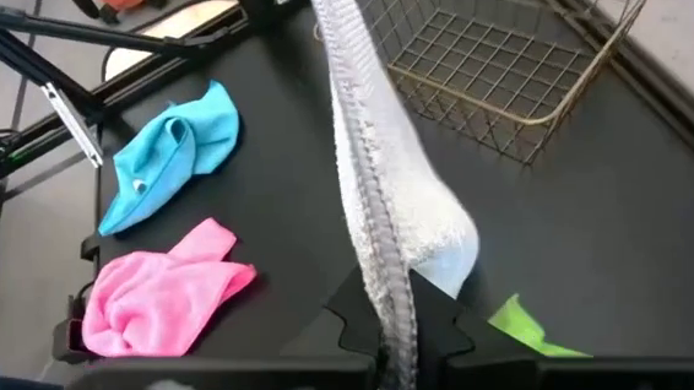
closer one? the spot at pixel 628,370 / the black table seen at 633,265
the spot at pixel 628,370

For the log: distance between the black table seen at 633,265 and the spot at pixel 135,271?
Around 56.9 centimetres, point to point.

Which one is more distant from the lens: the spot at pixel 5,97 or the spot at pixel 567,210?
Probably the spot at pixel 5,97.

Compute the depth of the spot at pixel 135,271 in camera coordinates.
52.3 centimetres.

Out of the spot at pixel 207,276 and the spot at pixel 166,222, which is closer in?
The spot at pixel 207,276 is closer to the camera.

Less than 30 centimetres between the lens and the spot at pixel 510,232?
no

